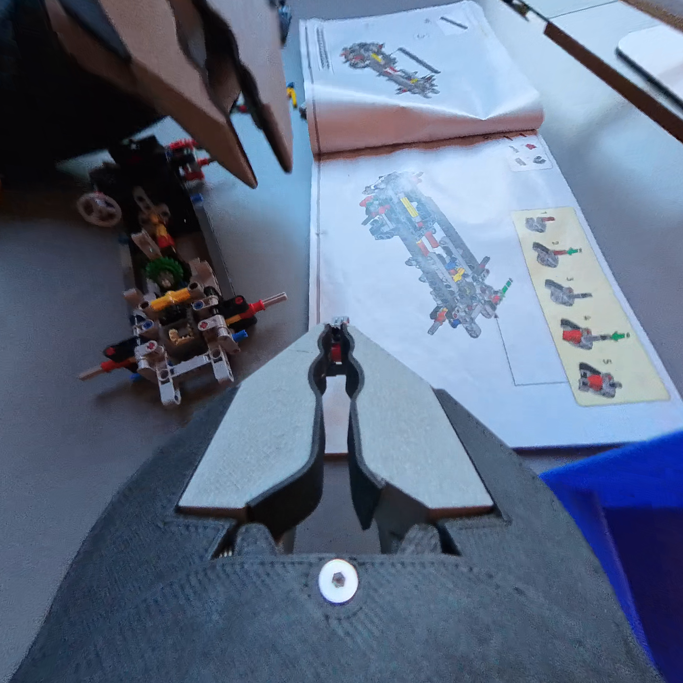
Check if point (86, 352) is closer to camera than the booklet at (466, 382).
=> no
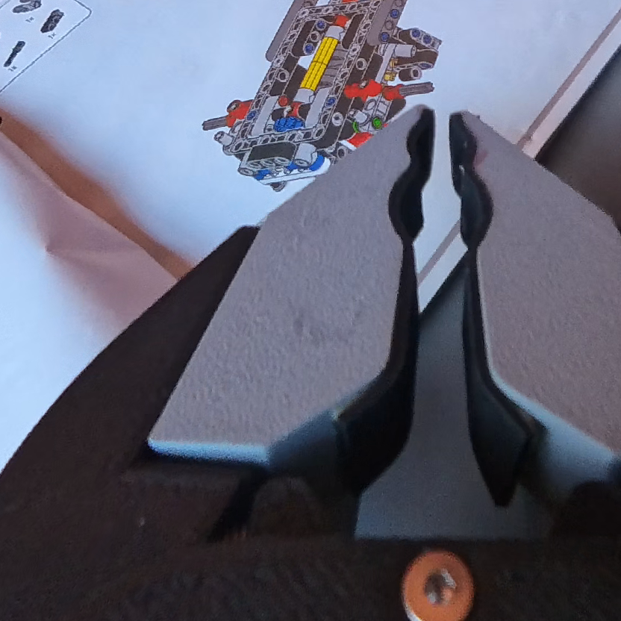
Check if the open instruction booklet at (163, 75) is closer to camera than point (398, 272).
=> no
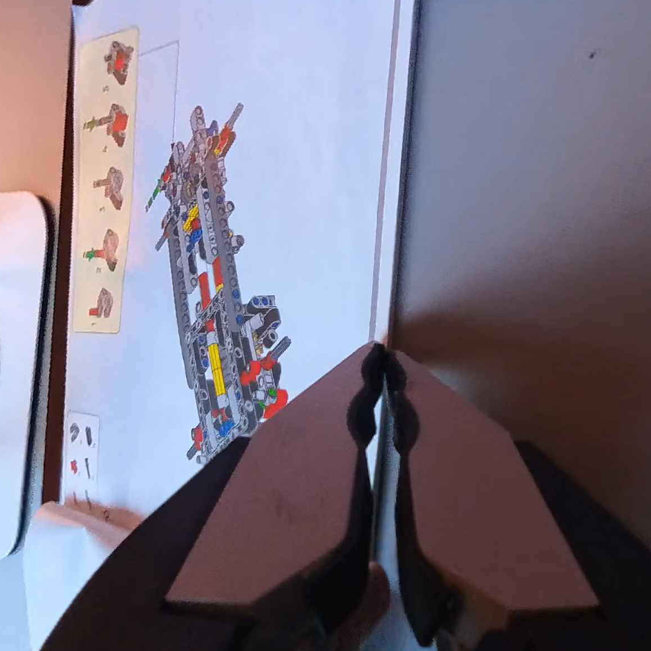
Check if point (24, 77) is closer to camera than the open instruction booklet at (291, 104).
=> no
